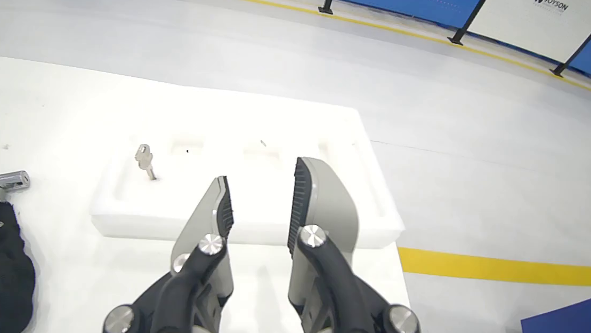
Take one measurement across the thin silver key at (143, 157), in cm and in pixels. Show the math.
Physical span ≈ 3.6 cm
Edge pixels: (139, 145), (153, 180)
Span in the image = √((153 - 139)² + (180 - 145)²) = 38 px
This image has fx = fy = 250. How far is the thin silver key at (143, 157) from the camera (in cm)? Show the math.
Depth = focal length × physical span / span in the image = 250 × 3.6 / 38 = 23.7 cm
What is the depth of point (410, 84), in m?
1.818
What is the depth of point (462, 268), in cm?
97.6
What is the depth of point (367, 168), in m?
0.286
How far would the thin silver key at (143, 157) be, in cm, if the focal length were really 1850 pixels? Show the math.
Depth = focal length × physical span / span in the image = 1850 × 3.6 / 38 = 175.3 cm
